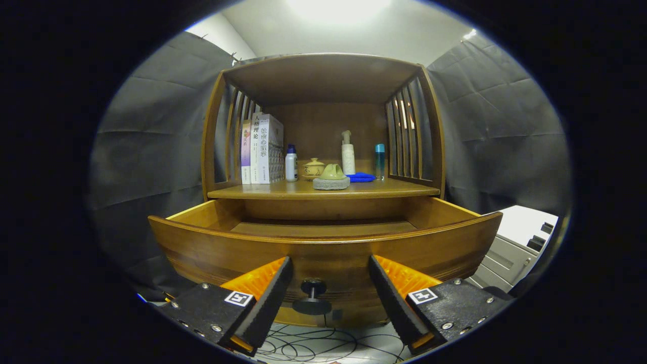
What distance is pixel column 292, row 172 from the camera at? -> 53.2 centimetres
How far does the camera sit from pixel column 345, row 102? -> 59.9 centimetres
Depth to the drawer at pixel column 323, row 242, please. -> 14.2 centimetres
